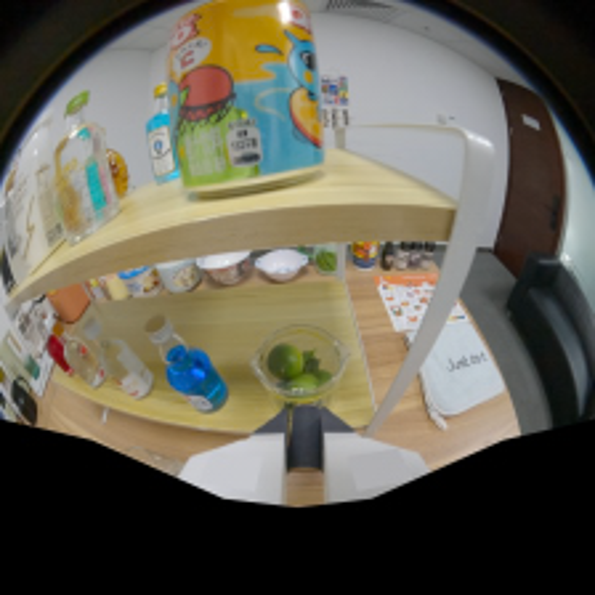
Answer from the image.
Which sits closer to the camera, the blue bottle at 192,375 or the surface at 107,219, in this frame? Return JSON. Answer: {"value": "surface at 107,219"}
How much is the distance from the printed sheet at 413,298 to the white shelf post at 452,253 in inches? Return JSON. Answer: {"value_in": 19.6}
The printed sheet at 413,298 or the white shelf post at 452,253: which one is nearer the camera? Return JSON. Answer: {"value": "white shelf post"}
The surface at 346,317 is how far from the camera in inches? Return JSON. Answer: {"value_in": 10.2}
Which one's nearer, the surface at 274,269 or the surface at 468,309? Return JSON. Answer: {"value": "surface at 274,269"}
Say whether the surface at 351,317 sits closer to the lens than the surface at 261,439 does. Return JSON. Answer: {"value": false}
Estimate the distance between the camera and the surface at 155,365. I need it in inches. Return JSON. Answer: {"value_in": 8.6}
